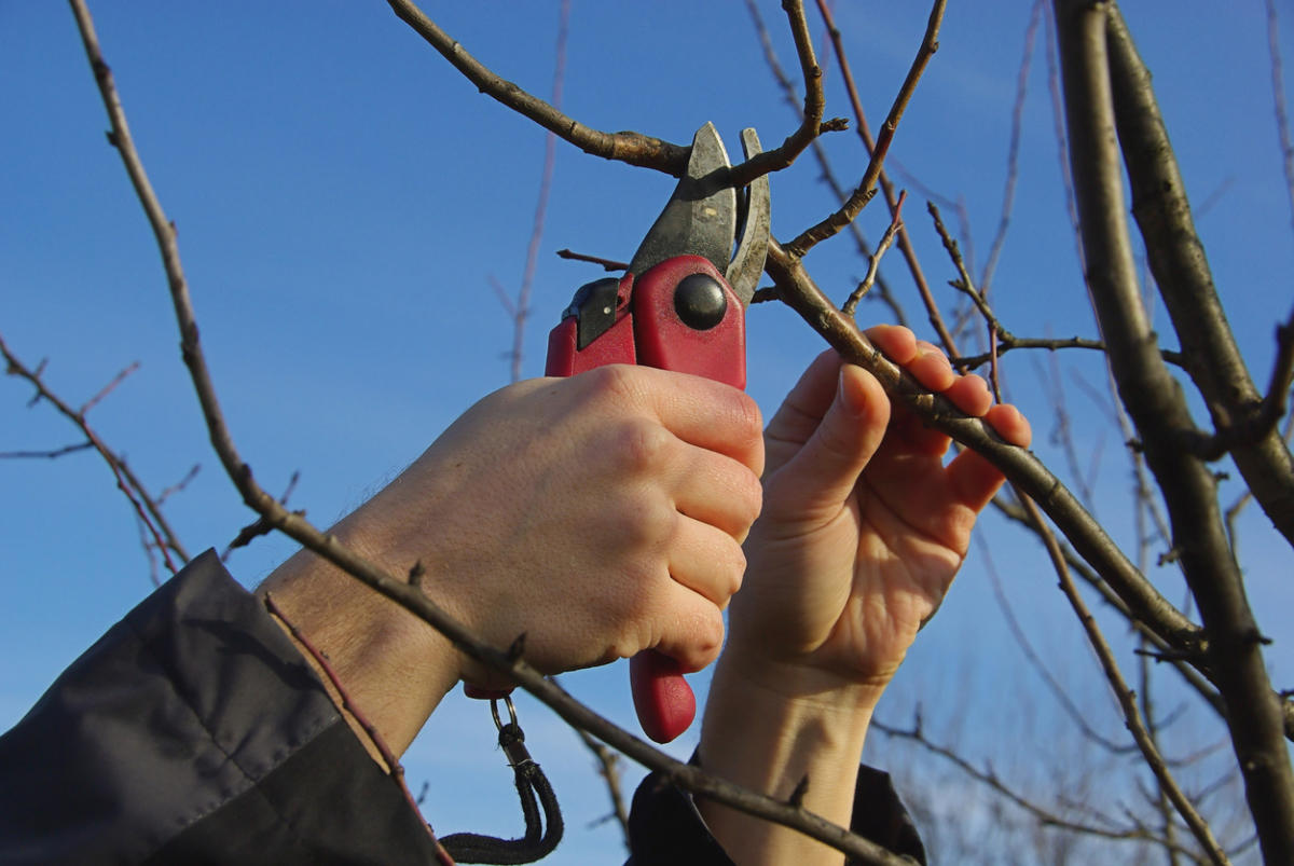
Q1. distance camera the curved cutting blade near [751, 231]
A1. 56.8 cm.

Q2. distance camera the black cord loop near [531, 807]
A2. 48.7 cm.

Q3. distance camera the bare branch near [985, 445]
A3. 57.0 cm.

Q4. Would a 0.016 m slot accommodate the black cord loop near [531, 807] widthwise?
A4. No.

